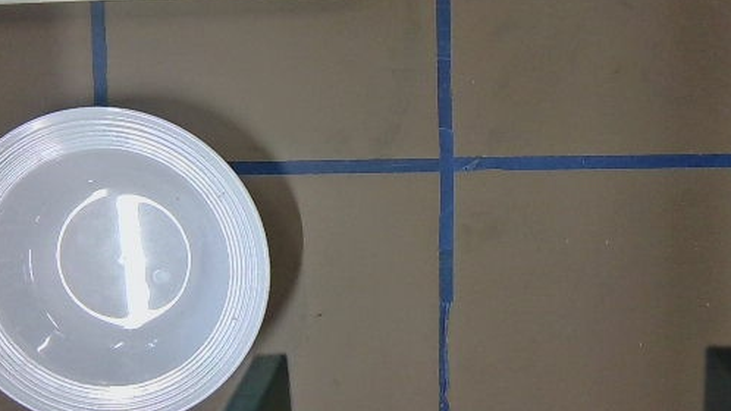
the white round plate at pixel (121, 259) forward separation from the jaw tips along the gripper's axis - 12.6 in
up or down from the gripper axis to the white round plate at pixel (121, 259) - Down
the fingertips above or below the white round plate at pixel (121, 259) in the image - Below
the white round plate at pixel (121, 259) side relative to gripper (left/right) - Left
